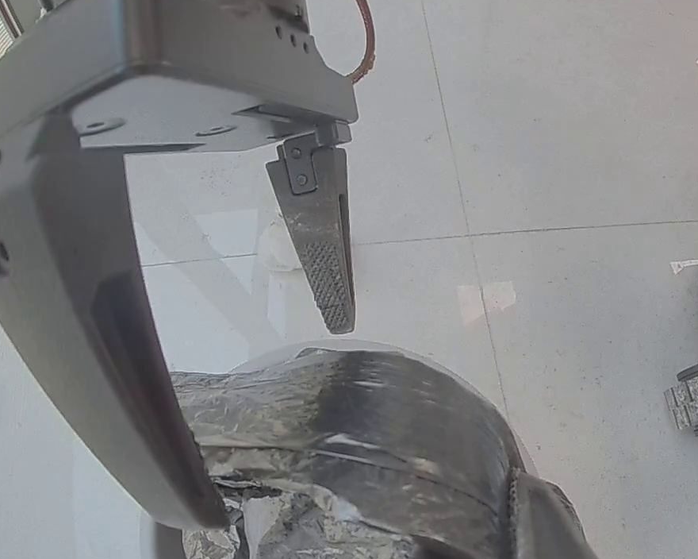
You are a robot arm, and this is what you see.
Input: How far apart are the spot at pixel x=479, y=85 and the spot at pixel x=463, y=101 in real space, point to point in mm? A rough figure will do.
Output: 59
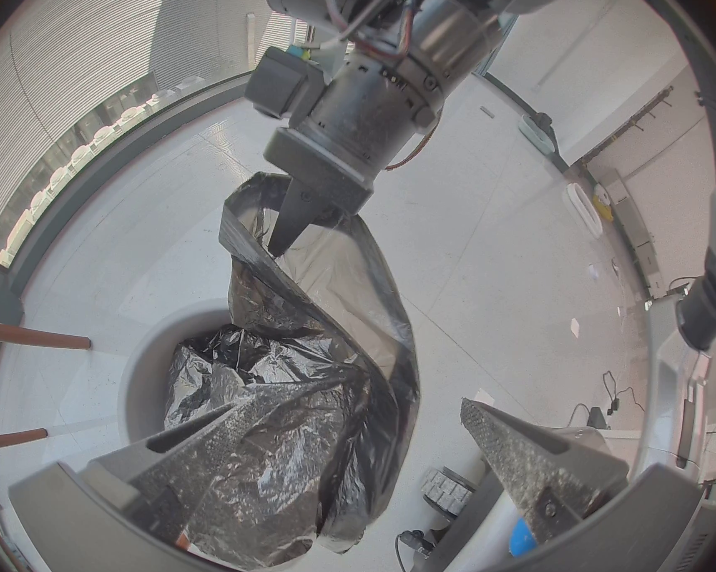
Input: How far apart are the spot at pixel x=447, y=194 and the spot at pixel x=528, y=174 in real space, point to point in mm? A rough figure will do.
Output: 686
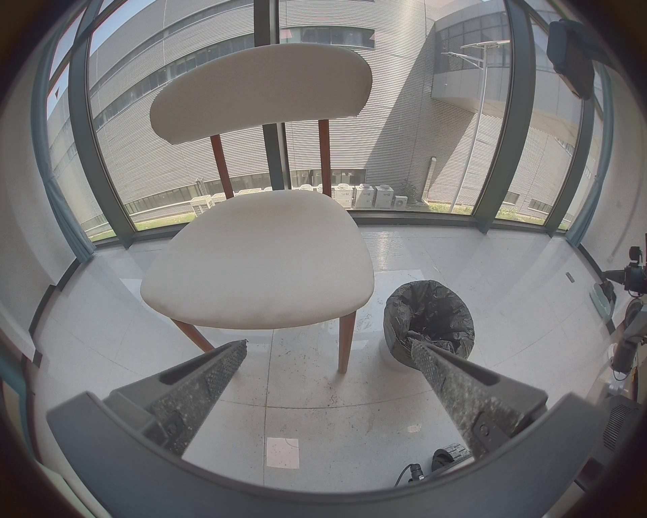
Input: How far apart are the spot at pixel x=311, y=376 and the spot at pixel x=217, y=296 in real space, point to point in mm? A rough figure will do.
Output: 414
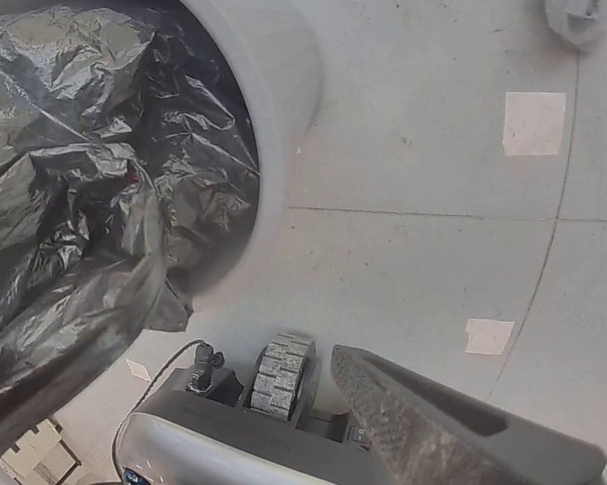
Input: How far apart are the spot at pixel x=387, y=173 and the spot at pixel x=235, y=363 in real space, point to point in mm? A rough figure will do.
Output: 418
